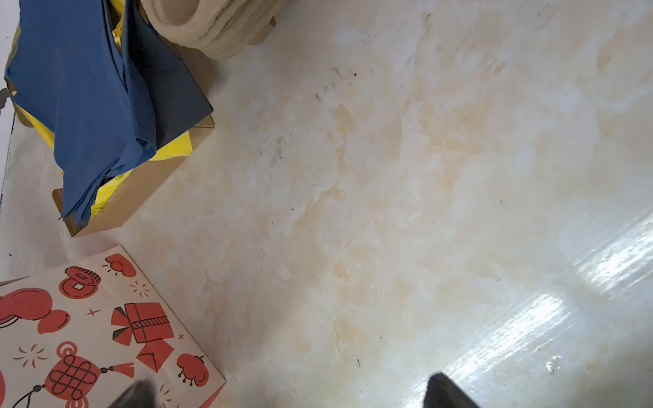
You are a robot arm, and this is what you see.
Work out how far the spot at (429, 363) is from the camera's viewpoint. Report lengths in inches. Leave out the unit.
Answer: 10.0
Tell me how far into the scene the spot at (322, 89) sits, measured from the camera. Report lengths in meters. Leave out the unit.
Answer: 0.253
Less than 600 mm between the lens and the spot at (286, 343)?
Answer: yes
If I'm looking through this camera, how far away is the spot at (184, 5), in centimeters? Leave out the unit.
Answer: 21.1
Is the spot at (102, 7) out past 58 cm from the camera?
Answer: no
